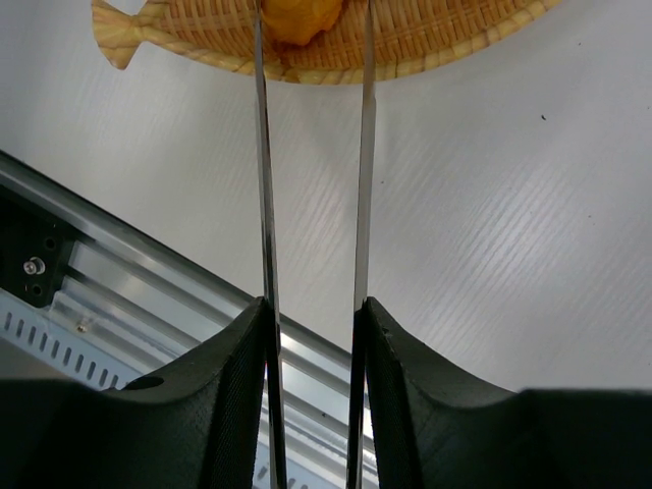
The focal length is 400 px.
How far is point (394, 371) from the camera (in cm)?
8.6
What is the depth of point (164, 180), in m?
0.26
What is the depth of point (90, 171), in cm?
26.4
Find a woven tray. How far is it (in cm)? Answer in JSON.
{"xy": [422, 35], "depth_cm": 19.7}
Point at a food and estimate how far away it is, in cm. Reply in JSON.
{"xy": [295, 20], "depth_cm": 18.8}
